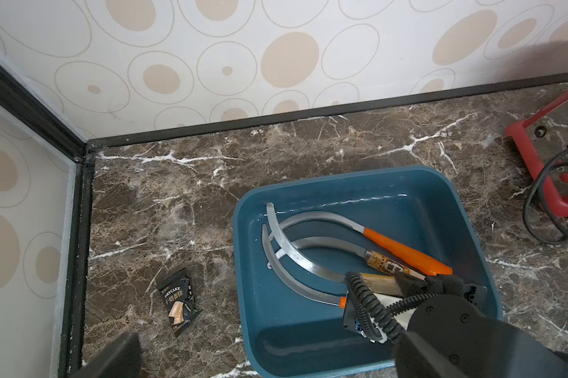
left or right from the jaws to the dark teal storage box located at <298, 343>: Right
side offset from the jaws to the small dark packet located at <183, 311>: 12.6 centimetres to the left
approach-axis distance from the fingertips to the dark teal storage box located at <298, 343>: 18.9 centimetres
the small dark packet located at <183, 311> forward offset from the fingertips along the gripper's pointing direction: 20.9 centimetres
